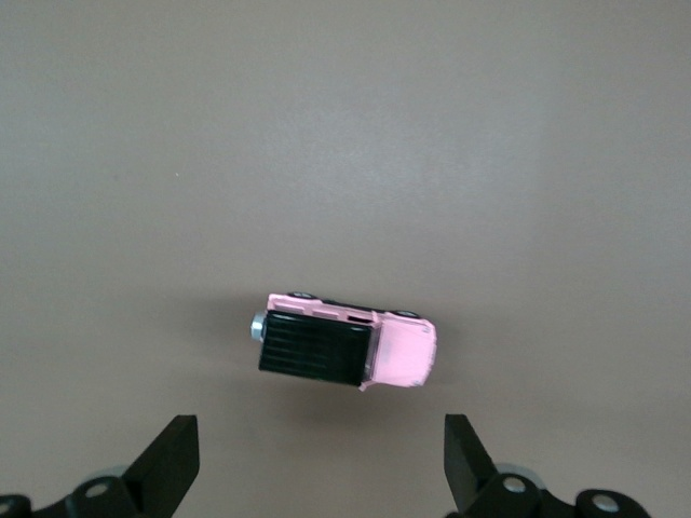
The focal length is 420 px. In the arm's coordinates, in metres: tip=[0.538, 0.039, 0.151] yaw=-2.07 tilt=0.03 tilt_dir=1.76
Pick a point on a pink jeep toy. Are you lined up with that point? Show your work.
Pink jeep toy: pixel (315, 339)
Going straight down, the gripper lands at: (337, 339)
Gap right in the picture ≈ -0.014 m
Gap up in the picture ≈ 0.000 m
Picture right, in the arm's axes = (cos(yaw), sin(yaw)) = (cos(-2.07), sin(-2.07)) = (-0.479, -0.878)
Picture up, in the arm's axes = (-sin(yaw), cos(yaw)) = (0.878, -0.479)
Move = gap right × picture right + gap up × picture up = -0.014 × (-0.479, -0.878) + 0.000 × (0.878, -0.479) = (0.007, 0.012) m
New position = tip + move = (0.538, 0.039) + (0.007, 0.012) = (0.545, 0.051) m
Length of the move = √(0.007² + 0.012²) = 0.014 m
Lined up (within 0.02 m)? 0.014 < 0.02, so yes
